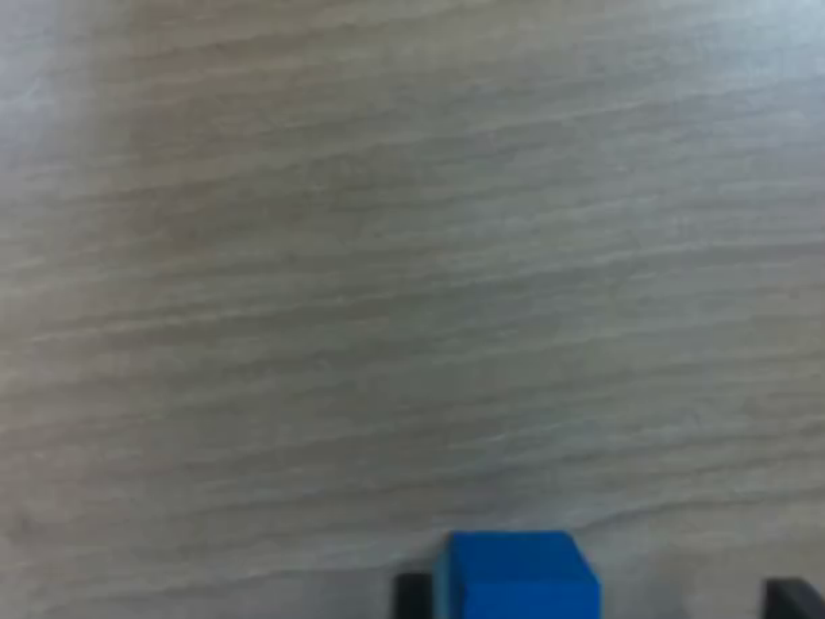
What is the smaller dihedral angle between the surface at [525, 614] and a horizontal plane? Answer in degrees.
4°
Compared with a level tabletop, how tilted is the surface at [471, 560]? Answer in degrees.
88°
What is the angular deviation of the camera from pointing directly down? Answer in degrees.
6°
